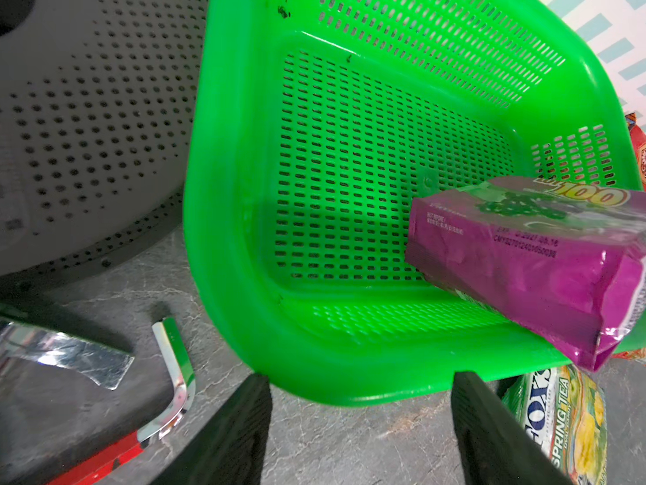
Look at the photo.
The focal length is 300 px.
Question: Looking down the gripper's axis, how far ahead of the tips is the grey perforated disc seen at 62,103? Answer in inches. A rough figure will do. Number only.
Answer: 2

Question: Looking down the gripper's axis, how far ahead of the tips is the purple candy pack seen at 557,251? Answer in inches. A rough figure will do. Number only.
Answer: 3

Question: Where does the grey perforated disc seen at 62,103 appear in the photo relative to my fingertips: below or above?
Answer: above

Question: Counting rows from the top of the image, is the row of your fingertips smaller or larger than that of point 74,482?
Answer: smaller

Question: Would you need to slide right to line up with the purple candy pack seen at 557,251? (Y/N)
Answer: Y

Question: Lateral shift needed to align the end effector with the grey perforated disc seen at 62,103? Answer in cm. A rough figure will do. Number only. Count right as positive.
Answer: -11

